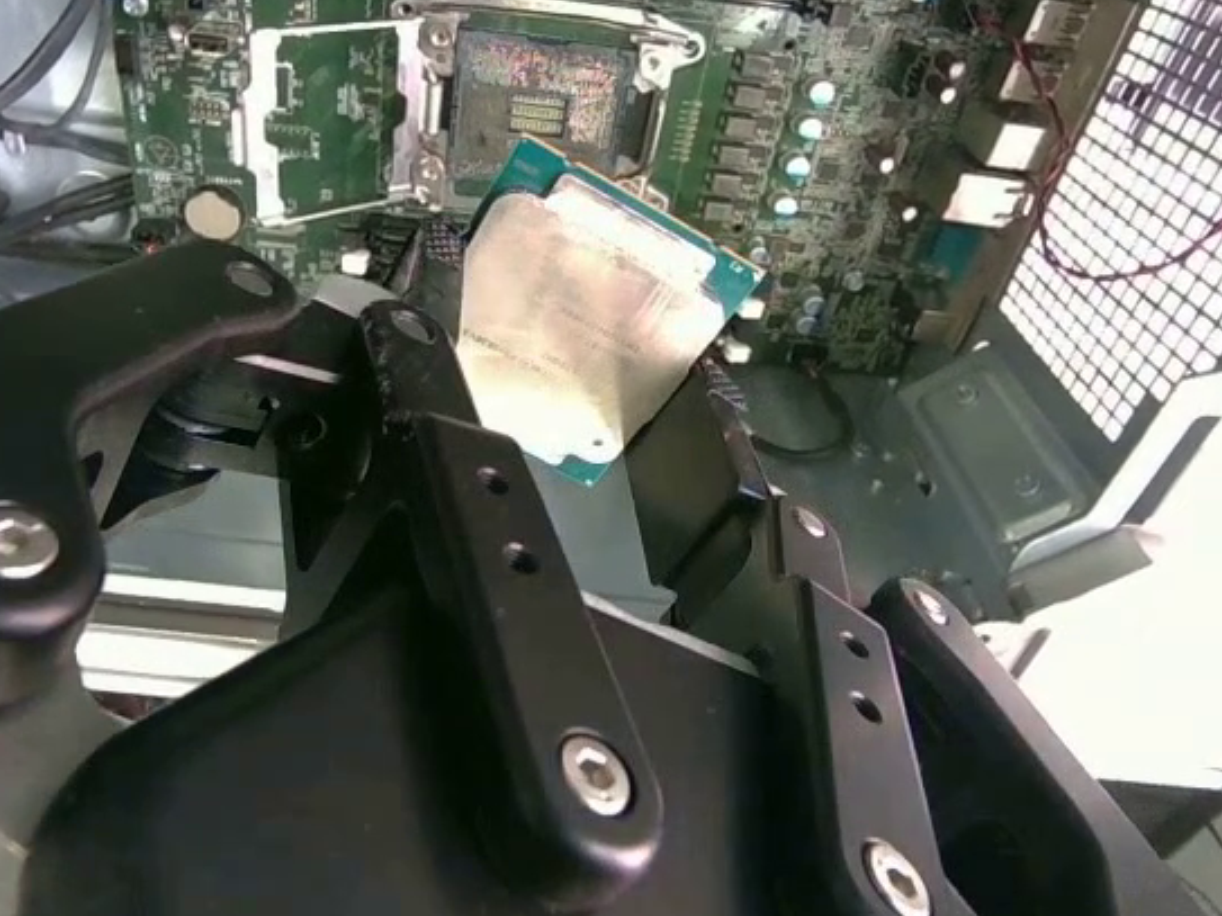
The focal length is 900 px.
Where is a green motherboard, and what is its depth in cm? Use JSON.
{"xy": [750, 41], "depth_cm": 29.0}
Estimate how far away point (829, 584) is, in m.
0.107
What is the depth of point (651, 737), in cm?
7.6
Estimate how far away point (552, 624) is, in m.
0.073
